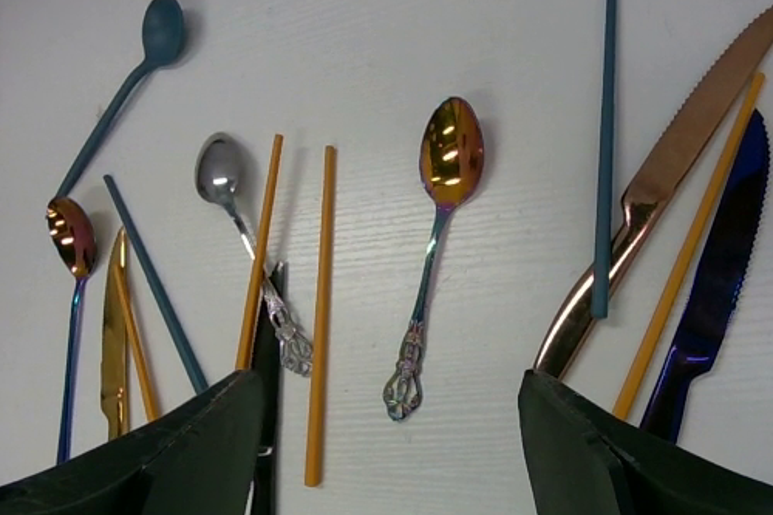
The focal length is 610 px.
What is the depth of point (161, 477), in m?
0.09
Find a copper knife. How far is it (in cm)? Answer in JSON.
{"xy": [648, 194], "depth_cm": 27.7}
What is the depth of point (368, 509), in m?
0.32
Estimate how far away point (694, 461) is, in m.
0.09
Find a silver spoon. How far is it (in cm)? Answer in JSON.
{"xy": [223, 161], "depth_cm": 35.8}
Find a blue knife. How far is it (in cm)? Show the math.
Pixel: (724, 262)
Edge pixels: (696, 270), (741, 286)
Apparent span = sqrt((741 - 696)^2 + (286 - 270)^2) = 48 px
Physical span ≈ 1.9 cm
Distance = focal length * physical span / apparent span = 610 * 1.9 / 48 = 24.1 cm
